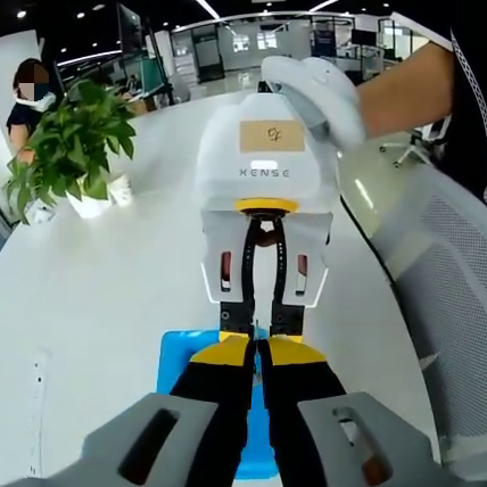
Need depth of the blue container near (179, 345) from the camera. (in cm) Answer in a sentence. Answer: The z-distance from the camera to the blue container near (179, 345) is 25.8 centimeters.
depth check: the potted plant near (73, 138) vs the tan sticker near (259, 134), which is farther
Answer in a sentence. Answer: Between the potted plant near (73, 138) and the tan sticker near (259, 134), the object deeper in the scene is the potted plant.
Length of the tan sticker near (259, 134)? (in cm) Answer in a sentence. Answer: The physical length of the tan sticker near (259, 134) comes to roughly 2.5 centimeters.
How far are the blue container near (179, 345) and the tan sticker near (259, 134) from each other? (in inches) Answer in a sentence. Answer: The vector from the blue container near (179, 345) to the tan sticker near (259, 134) has a length of 10.3 inches.
